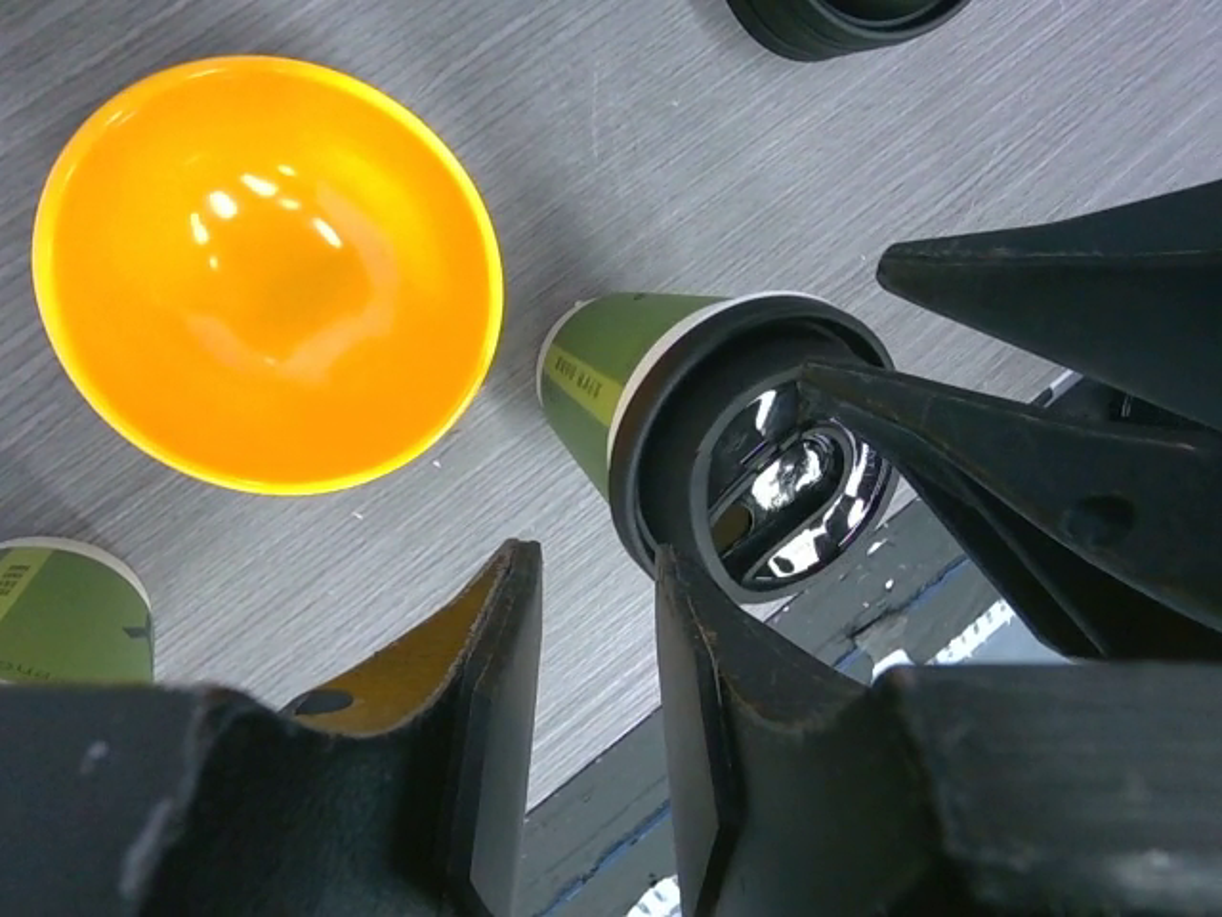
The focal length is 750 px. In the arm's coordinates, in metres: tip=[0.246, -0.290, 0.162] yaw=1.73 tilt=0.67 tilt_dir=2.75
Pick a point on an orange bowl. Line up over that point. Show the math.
Orange bowl: at (270, 285)
Going straight down, the gripper lands at: (445, 397)
Error right in the picture ~ -0.055 m
Error up in the picture ~ 0.044 m
Picture right, in the arm's axes = (cos(yaw), sin(yaw)) = (cos(1.73), sin(1.73)) = (-0.159, 0.987)
Picture up, in the arm's axes = (-sin(yaw), cos(yaw)) = (-0.987, -0.159)
Move = error right * picture right + error up * picture up = -0.055 * (-0.159, 0.987) + 0.044 * (-0.987, -0.159) = (-0.035, -0.061) m
New position = tip + move = (0.246, -0.290) + (-0.035, -0.061) = (0.211, -0.351) m
Distance to move = sqrt((-0.035)**2 + (-0.061)**2) = 0.070 m
Lined up to begin with (within 0.02 m)? 0.070 >= 0.02, so no
